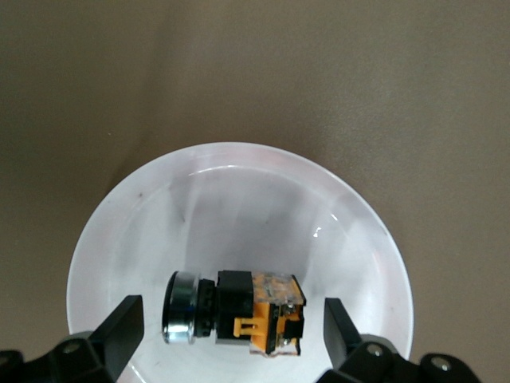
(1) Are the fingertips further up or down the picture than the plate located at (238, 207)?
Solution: down
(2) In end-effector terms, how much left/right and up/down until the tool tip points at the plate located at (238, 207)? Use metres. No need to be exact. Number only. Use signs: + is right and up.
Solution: +0.00, +0.05
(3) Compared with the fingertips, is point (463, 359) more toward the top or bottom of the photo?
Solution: bottom
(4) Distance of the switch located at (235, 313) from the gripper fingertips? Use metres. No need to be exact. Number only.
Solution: 0.02
